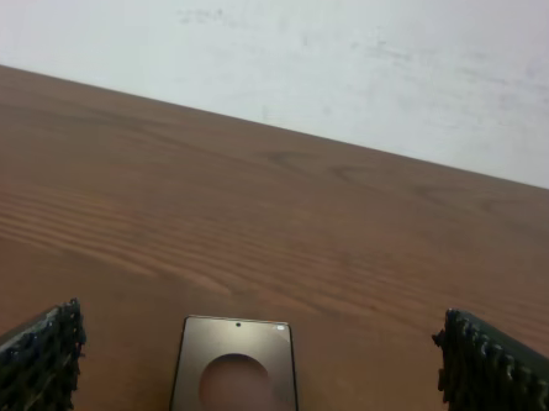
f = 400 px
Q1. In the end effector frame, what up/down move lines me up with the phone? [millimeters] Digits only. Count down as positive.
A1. +151

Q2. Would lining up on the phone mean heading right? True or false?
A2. False.

